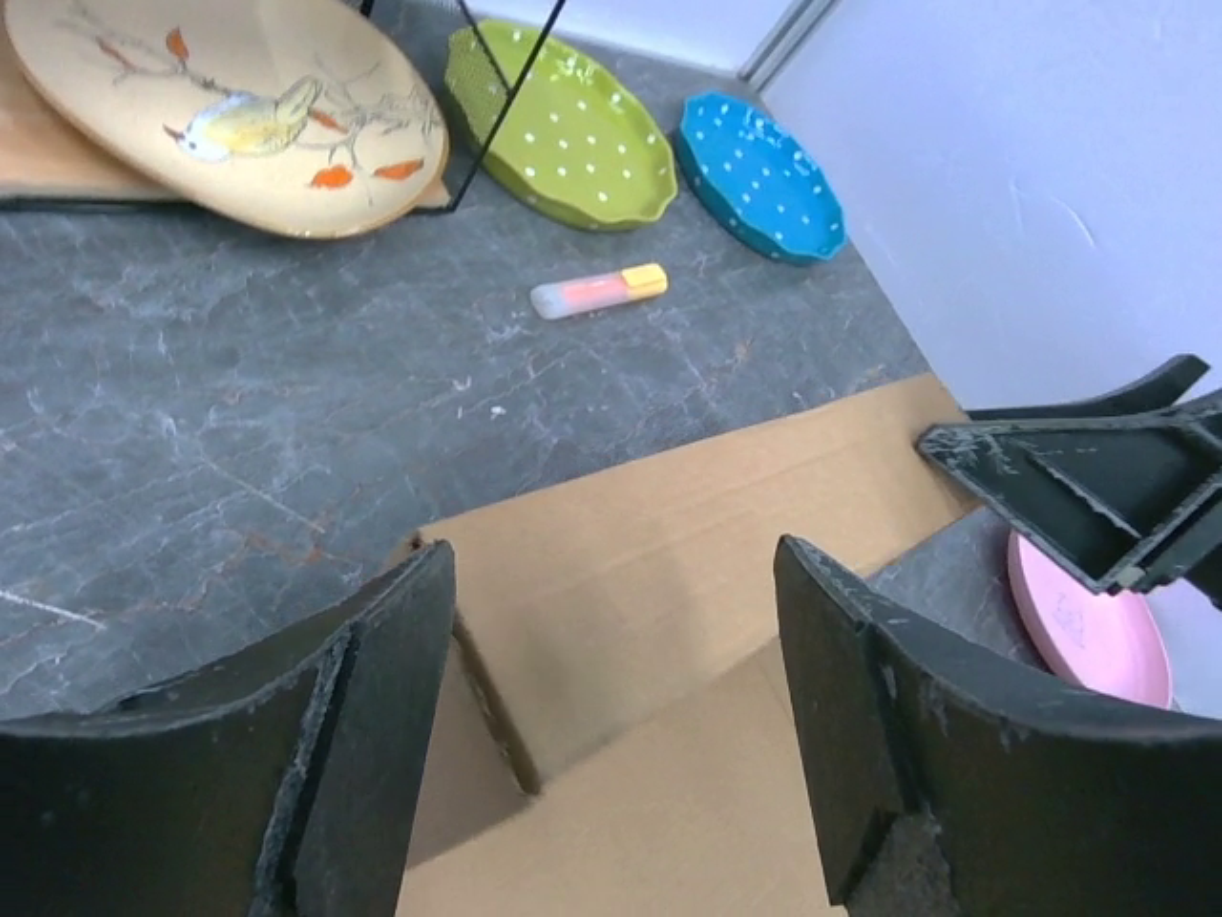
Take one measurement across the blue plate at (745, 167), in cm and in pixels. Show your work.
True span ≈ 19.0 cm
Opposite edges: (683, 107), (832, 255)
Span in the image = sqrt((832 - 683)^2 + (255 - 107)^2) = 210 px
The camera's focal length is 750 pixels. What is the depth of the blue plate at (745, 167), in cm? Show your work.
Depth = focal length * true span / span in the image = 750 * 19.0 / 210 = 67.9 cm
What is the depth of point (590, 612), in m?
0.17
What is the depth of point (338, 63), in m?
0.44
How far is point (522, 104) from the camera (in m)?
0.55
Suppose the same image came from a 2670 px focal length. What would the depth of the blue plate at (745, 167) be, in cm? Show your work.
Depth = focal length * true span / span in the image = 2670 * 19.0 / 210 = 241.6 cm
